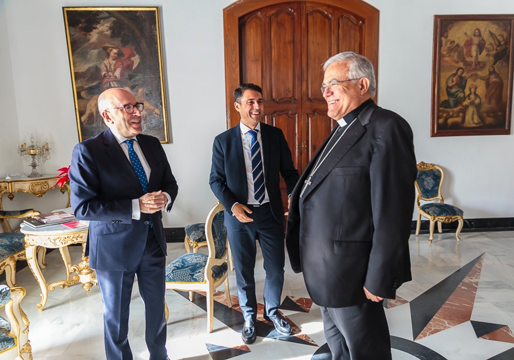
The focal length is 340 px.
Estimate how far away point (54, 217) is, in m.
2.902
